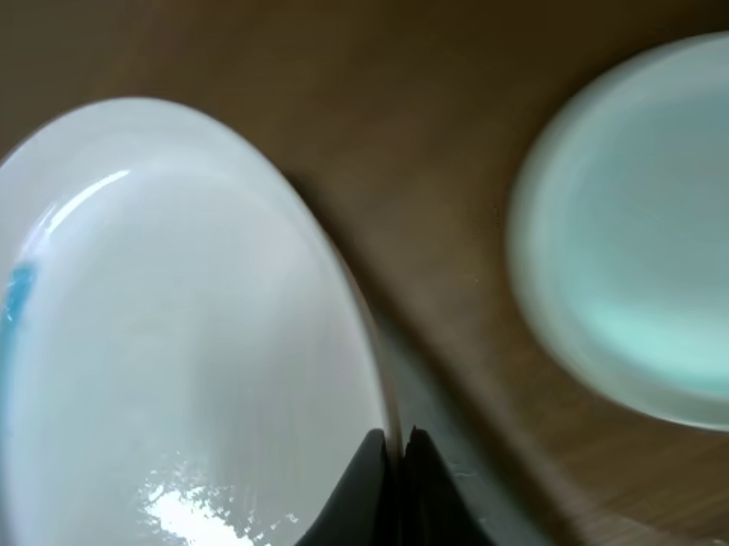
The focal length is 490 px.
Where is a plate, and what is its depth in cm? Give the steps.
Pixel: (700, 203)
Edges: (698, 38), (698, 425)
Apparent span = 425 - 38 = 387 px
Actual span ~ 20.4 cm
Distance from the camera = focal length * actual span / apparent span = 490 * 20.4 / 387 = 25.8 cm
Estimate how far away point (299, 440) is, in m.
0.112
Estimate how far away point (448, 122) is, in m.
0.311
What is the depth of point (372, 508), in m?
0.063
